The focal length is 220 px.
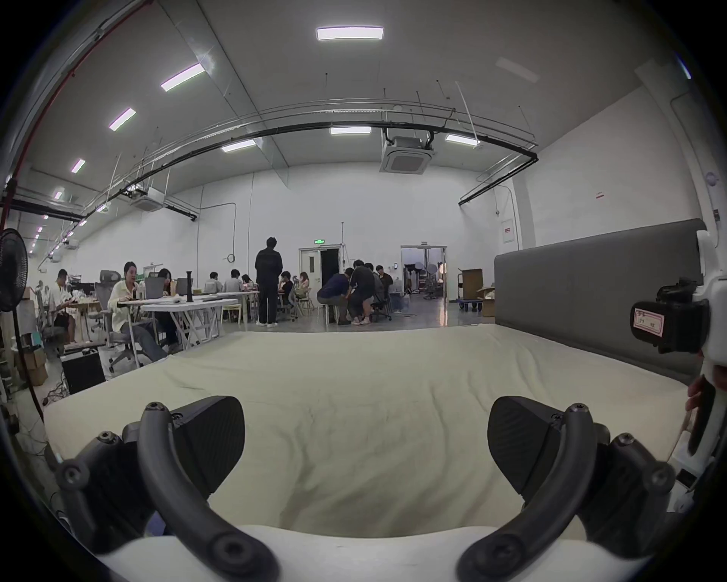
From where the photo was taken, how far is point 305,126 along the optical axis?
313.8cm

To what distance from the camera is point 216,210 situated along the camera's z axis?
22.397 feet

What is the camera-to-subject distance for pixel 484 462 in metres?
0.27

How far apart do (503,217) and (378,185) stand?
4.98m

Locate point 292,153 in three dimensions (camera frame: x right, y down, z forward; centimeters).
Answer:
(-245.7, -473.3, 615.6)

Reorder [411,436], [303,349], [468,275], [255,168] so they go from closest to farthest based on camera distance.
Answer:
[411,436], [303,349], [468,275], [255,168]

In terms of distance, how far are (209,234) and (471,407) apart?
9290 millimetres

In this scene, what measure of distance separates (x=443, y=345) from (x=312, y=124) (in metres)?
4.19

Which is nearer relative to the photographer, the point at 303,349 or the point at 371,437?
the point at 371,437

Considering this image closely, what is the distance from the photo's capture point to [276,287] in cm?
389.5

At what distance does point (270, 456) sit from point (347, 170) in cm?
830.6

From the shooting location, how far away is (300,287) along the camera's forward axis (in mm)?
5800

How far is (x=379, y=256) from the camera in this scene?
23.748ft

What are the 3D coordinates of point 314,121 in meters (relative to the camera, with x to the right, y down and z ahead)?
(-1.320, -4.565, 4.545)

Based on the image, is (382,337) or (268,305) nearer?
(382,337)

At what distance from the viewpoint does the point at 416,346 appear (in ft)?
3.48

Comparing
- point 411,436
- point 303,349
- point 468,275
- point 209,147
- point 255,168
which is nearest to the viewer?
point 411,436

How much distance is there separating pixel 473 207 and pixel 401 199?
2.87m

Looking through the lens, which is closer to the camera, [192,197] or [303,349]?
[303,349]

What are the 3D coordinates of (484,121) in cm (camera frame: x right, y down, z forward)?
(322.6, -456.6, 398.3)

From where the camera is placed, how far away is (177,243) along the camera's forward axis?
670.3 cm

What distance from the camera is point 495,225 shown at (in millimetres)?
7276

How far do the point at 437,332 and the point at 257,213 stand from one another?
778.8 cm
